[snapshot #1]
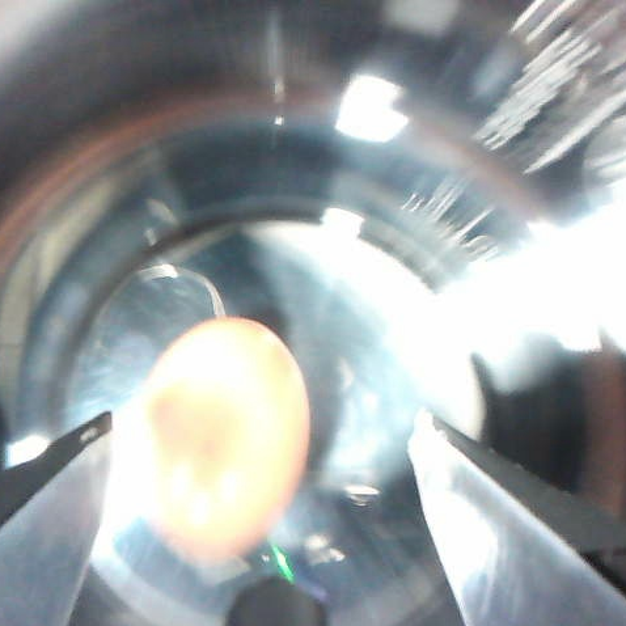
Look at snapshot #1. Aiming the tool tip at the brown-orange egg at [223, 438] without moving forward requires 1 centimetre left and 0 centimetres down.
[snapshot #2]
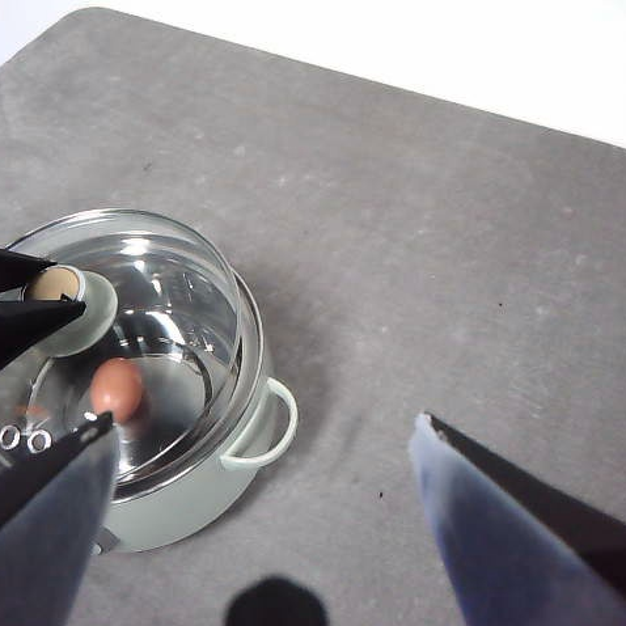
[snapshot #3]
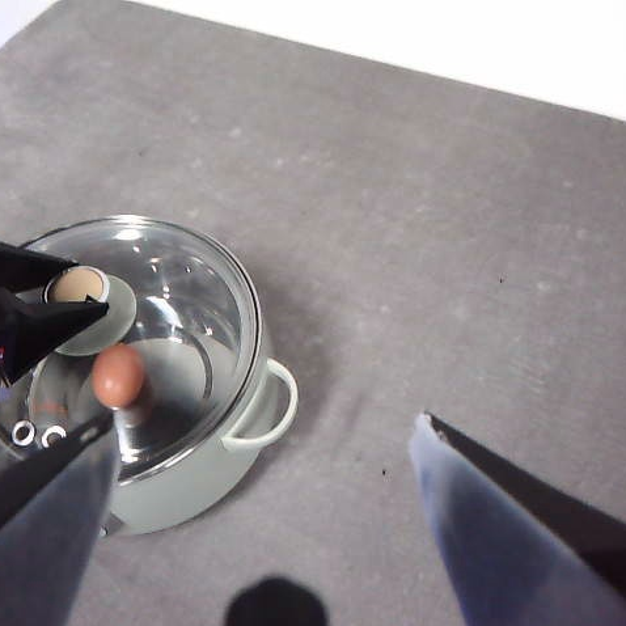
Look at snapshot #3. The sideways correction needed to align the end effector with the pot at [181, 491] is 6 centimetres left.
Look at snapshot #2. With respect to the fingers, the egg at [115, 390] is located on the left.
